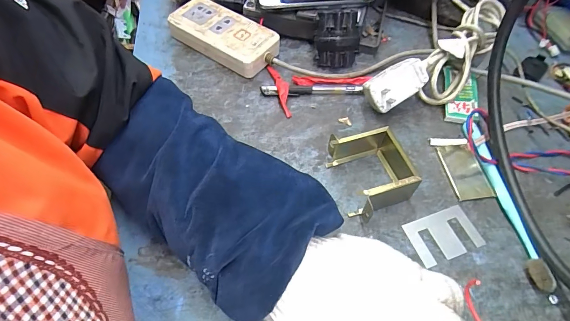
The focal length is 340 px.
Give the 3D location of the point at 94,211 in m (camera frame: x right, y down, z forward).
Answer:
(-0.128, 0.034, 0.232)

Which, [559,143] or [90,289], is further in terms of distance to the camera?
[559,143]

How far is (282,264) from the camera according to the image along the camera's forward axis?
0.727ft

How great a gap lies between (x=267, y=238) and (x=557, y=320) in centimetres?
26.0

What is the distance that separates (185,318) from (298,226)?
13.8 cm

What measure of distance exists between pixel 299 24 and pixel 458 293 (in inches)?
14.42

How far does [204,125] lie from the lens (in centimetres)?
30.5

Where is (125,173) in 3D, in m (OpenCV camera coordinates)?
(-0.128, 0.011, 0.278)

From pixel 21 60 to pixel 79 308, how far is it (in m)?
0.149

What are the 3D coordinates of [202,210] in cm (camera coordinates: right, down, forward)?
(-5.7, 3.4, 24.0)

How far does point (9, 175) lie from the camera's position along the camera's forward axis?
0.173 meters

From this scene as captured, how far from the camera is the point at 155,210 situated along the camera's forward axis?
26.4 cm

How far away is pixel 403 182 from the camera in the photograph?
1.037 feet

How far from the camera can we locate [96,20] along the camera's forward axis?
26.9 cm

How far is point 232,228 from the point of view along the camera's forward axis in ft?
0.767

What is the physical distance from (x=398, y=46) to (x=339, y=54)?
0.364 ft

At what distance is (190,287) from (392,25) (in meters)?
0.453

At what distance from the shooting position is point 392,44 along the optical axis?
19.40 inches

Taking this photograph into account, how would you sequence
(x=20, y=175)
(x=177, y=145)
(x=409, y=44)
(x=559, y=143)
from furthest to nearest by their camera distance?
(x=409, y=44) > (x=559, y=143) > (x=177, y=145) > (x=20, y=175)

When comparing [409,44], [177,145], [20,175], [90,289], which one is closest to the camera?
[20,175]

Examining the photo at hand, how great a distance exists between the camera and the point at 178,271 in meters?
0.310

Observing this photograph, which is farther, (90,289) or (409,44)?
(409,44)

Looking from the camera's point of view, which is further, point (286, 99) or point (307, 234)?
point (286, 99)
